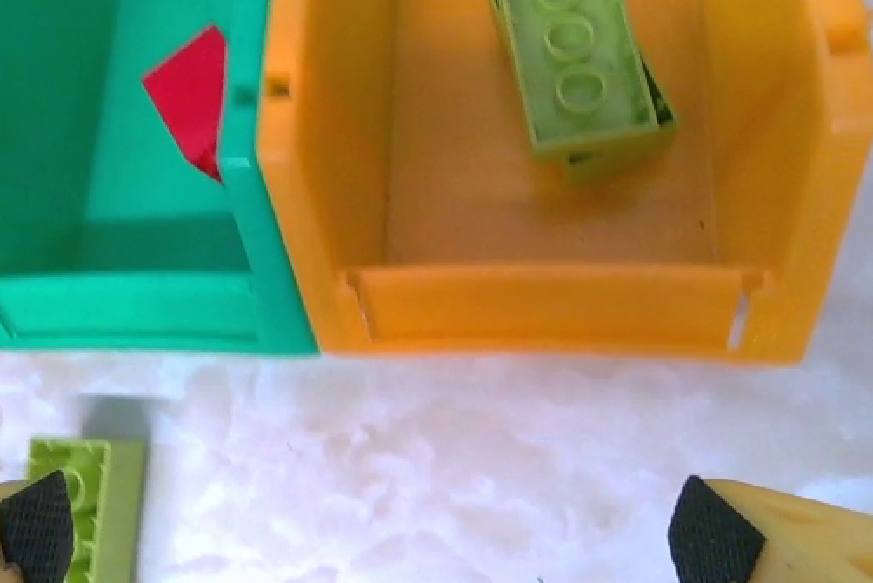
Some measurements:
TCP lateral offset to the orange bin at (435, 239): 2 centimeters to the right
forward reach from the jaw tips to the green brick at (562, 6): 13 centimeters
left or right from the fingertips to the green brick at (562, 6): right
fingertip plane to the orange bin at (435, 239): 13 centimeters
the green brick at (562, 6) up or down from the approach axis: up
